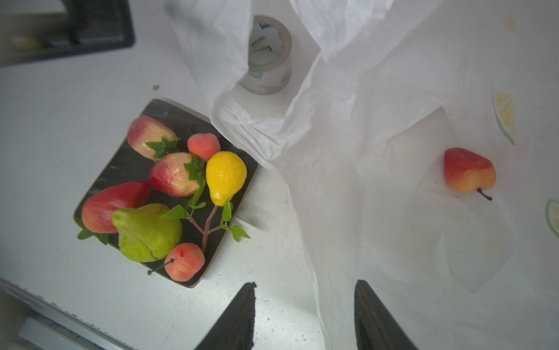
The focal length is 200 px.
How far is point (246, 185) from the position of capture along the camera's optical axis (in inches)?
11.90

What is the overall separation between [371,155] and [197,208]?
0.28 meters

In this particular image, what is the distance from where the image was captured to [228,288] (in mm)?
276

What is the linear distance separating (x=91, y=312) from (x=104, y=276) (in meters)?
0.04

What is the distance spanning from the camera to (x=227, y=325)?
0.07 m

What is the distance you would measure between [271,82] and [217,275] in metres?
0.29

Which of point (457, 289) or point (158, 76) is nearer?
point (457, 289)

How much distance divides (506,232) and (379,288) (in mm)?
217

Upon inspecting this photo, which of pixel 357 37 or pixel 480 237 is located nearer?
pixel 357 37

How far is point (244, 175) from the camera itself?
0.922 feet

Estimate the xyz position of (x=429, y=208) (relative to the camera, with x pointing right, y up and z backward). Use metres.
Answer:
(0.211, -0.040, -0.305)

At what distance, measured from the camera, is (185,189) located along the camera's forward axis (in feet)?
0.86

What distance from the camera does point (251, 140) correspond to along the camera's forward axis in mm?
148

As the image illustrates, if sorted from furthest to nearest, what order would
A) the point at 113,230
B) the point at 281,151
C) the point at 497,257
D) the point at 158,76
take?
the point at 158,76 > the point at 497,257 > the point at 113,230 > the point at 281,151

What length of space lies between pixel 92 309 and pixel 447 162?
1.816ft

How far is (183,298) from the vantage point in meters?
0.27

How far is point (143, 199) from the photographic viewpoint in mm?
265

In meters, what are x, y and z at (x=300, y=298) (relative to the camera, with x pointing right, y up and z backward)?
(0.010, -0.154, -0.275)

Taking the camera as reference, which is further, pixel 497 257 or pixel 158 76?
pixel 158 76

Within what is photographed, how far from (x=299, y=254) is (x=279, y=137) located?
0.19 metres

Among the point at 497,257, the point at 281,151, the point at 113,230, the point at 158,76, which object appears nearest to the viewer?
the point at 281,151

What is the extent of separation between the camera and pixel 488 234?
0.981 ft

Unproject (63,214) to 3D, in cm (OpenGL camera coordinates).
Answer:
(-34.7, -4.7, -29.5)
